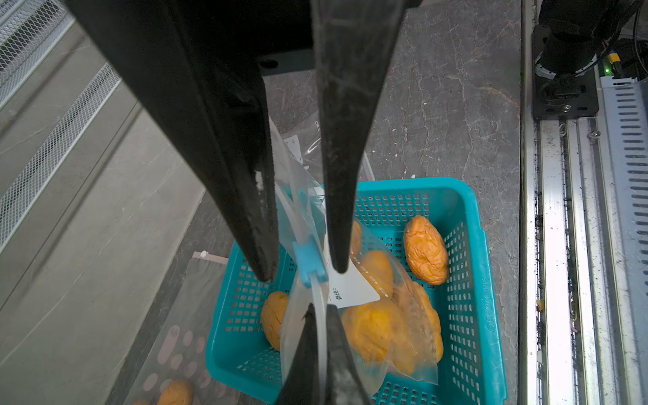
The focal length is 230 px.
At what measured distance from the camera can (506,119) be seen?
387 mm

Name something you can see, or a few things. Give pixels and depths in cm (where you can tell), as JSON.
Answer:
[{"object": "basket", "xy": [492, 316], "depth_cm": 21.3}, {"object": "potatoes", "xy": [372, 332], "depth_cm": 24.1}, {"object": "zipper bag", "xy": [396, 304]}, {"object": "blue slider", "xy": [308, 260]}]

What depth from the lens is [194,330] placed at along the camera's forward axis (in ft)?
1.545

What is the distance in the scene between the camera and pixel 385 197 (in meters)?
0.326

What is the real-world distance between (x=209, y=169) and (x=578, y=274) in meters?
0.416

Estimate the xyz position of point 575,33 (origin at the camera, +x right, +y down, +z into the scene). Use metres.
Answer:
(0.349, -0.206, 0.312)

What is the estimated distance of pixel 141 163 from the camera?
54.6 cm

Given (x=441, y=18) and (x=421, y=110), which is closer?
(x=421, y=110)

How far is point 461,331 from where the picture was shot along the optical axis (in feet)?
0.827

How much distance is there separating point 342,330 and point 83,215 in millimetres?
638

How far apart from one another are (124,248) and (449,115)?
758mm

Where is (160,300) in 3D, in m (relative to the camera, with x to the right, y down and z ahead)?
(-0.396, 0.245, 0.549)

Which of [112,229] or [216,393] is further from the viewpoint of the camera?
[112,229]

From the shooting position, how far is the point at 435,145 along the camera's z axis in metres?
0.421

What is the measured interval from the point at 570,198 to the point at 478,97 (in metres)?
0.215

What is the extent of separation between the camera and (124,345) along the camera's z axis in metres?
0.544

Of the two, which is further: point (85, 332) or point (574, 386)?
point (85, 332)

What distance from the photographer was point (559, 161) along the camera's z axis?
1.092 feet
